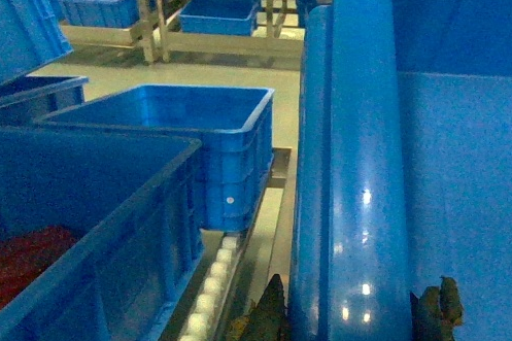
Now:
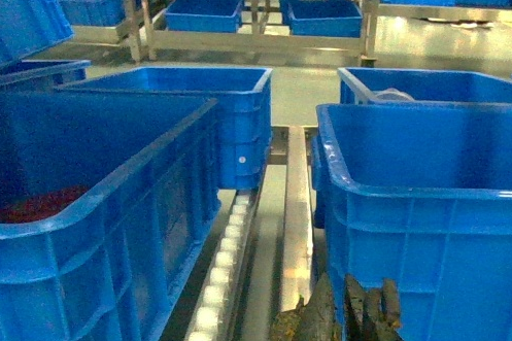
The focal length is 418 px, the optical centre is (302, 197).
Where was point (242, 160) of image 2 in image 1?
[230, 200]
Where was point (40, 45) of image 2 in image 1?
[34, 65]
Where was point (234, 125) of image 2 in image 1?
[221, 164]
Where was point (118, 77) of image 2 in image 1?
[112, 99]
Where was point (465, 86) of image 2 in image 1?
hidden
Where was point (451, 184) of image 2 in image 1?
hidden
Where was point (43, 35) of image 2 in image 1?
[37, 54]
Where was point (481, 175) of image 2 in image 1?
hidden
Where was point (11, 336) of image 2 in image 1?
out of view
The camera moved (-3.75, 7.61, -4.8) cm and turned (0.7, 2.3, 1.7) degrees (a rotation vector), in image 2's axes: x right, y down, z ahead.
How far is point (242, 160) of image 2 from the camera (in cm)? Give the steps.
Match in image 1: (230, 200)
Lens distortion: small
Corrected for the turn = (230, 200) rotated by (-0.7, -2.3, -1.7) degrees = (213, 208)
Disparity in y = 208 − 160 = 48 px
Pixels from centre = 208 − 197 = 11 px
Depth = (focal length × move down − pixels from centre × move ahead) ÷ disparity = (418 × 7.61 − 11 × (-4.8)) ÷ 48 = (3180.98 − (-52.8)) ÷ 48 = 3233.78 ÷ 48 = 67.4 cm
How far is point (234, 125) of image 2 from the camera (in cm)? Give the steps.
Match in image 1: (221, 164)
Lens distortion: small
Corrected for the turn = (221, 164) rotated by (-0.7, -2.3, -1.7) degrees = (203, 172)
Disparity in y = 172 − 125 = 47 px
Pixels from centre = 172 − 197 = -25 px
Depth = (focal length × move down − pixels from centre × move ahead) ÷ disparity = (418 × 7.61 − (-25) × (-4.8)) ÷ 47 = (3180.98 − 120) ÷ 47 = 3060.98 ÷ 47 = 65.1 cm
